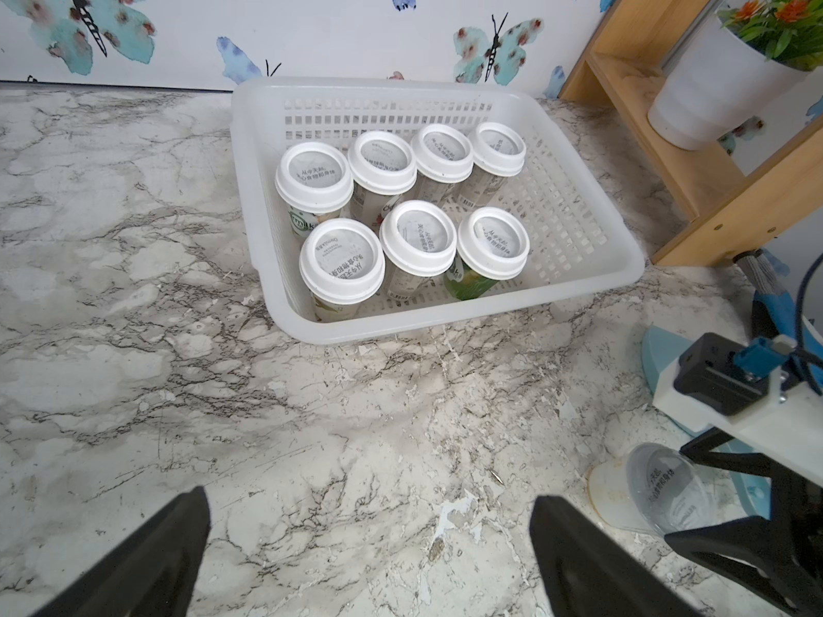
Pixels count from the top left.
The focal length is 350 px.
Tool tip moves 500 millimeters along its heading. Still short of the white perforated basket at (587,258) afterwards? True or false? Answer: False.
What's the left-right separation from the fingertips to the white perforated basket? Answer: Right 217 millimeters.
